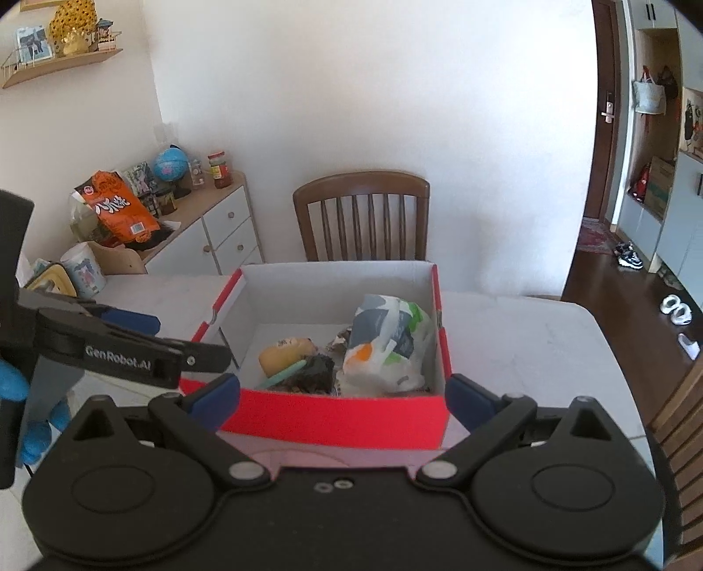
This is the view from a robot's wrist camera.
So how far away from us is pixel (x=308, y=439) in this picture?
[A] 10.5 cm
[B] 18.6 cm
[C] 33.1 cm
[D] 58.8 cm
[C] 33.1 cm
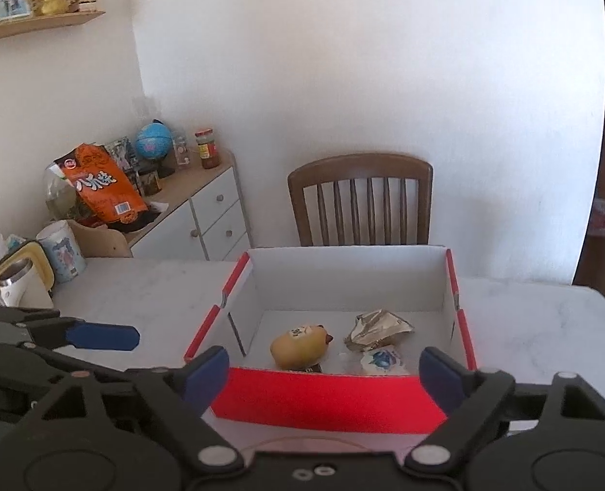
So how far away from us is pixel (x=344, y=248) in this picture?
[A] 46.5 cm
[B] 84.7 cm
[A] 46.5 cm
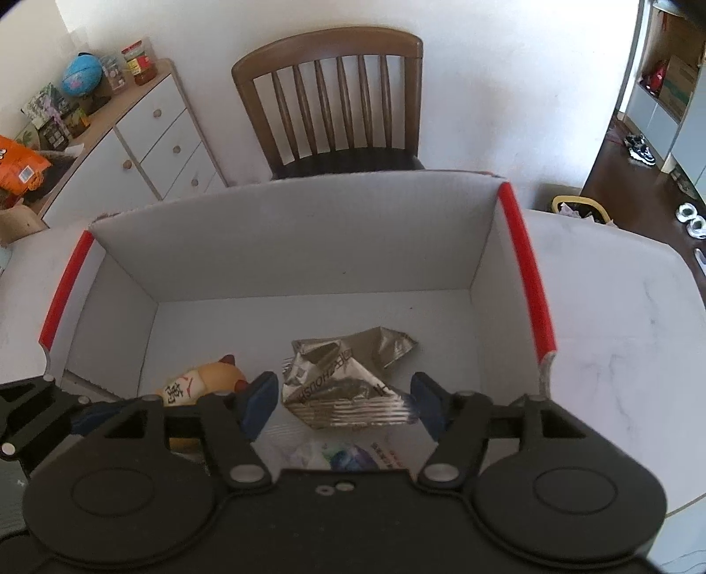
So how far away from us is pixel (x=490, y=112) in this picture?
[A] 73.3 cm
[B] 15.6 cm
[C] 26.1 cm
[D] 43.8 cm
[A] 73.3 cm
